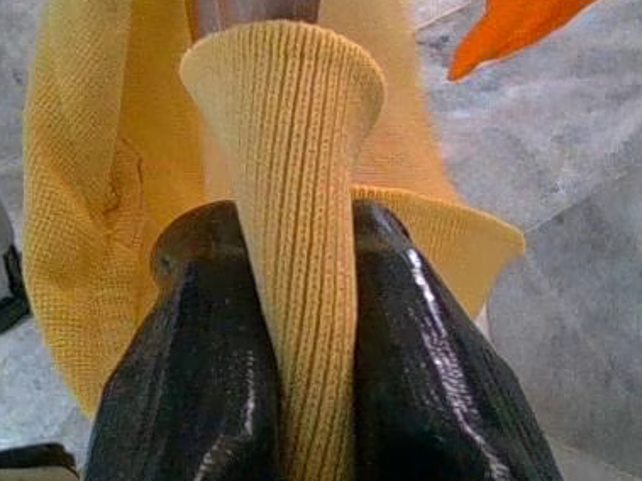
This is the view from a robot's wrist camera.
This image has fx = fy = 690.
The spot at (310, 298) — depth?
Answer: approx. 0.063 m
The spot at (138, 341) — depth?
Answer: approx. 0.063 m
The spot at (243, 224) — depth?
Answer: approx. 0.068 m
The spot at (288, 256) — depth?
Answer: approx. 0.064 m
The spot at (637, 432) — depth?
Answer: approx. 0.778 m
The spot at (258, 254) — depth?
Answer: approx. 0.065 m
